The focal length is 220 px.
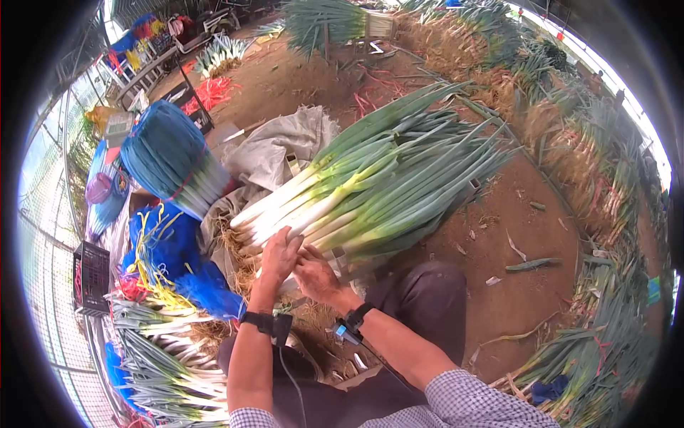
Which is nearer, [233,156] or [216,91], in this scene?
[233,156]

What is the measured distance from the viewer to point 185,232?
0.786m

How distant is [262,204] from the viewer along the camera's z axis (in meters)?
0.576

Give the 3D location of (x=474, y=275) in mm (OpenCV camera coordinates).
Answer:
(542, 241, 846)

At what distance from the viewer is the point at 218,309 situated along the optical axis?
2.312ft

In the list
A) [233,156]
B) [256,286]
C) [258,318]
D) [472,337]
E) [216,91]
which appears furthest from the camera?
[216,91]

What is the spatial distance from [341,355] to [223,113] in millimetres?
1658

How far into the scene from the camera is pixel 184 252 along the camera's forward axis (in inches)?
29.46

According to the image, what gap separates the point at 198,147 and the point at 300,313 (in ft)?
2.439

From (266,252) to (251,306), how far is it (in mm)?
118

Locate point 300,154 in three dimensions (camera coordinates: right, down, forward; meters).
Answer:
(-0.236, -0.299, 0.944)

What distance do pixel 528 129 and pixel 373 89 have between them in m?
1.239

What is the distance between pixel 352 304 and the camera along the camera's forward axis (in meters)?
0.426

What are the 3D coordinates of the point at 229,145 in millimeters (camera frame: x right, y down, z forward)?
(-636, -391, 963)

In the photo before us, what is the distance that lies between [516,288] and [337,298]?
2.976 ft

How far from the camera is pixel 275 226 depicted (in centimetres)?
57.0

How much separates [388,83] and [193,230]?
153.5 cm

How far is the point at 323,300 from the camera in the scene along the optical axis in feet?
1.418

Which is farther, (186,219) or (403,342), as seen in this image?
(186,219)

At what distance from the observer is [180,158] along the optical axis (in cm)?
55.3

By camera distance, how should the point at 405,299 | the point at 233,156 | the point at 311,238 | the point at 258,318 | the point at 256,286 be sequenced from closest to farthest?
the point at 258,318 → the point at 256,286 → the point at 405,299 → the point at 311,238 → the point at 233,156

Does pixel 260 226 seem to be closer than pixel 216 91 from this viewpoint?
Yes

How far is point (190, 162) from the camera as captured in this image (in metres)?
0.610
